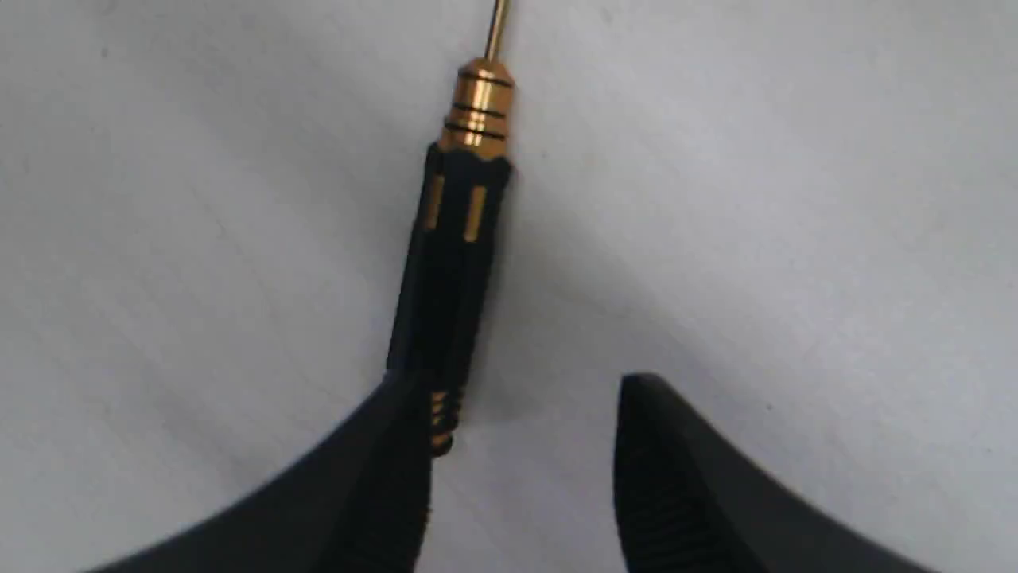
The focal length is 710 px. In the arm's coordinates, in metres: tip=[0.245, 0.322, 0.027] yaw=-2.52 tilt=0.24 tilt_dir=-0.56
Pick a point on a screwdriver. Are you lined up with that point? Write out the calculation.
Screwdriver: at (454, 255)
Where the gripper would land: (537, 355)
Gap right in the image ~ -0.017 m
Gap up in the image ~ 0.024 m
Image right, in the arm's axes = (cos(yaw), sin(yaw)) = (cos(-2.52), sin(-2.52)) = (-0.813, -0.582)
Image up, in the arm's axes = (-sin(yaw), cos(yaw)) = (0.582, -0.813)
Move = gap right * image right + gap up * image up = -0.017 * (-0.813, -0.582) + 0.024 * (0.582, -0.813) = (0.028, -0.010) m
New position = tip + move = (0.245, 0.322) + (0.028, -0.010) = (0.273, 0.312) m
Distance to move = sqrt(0.028**2 + (-0.010)**2) = 0.030 m
Lined up (within 0.02 m)? 0.030 >= 0.02, so no
